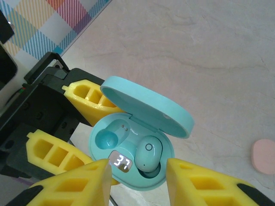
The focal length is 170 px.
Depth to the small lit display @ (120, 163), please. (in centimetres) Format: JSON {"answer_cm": 10.4}
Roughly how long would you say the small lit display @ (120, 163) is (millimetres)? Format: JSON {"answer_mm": 15}
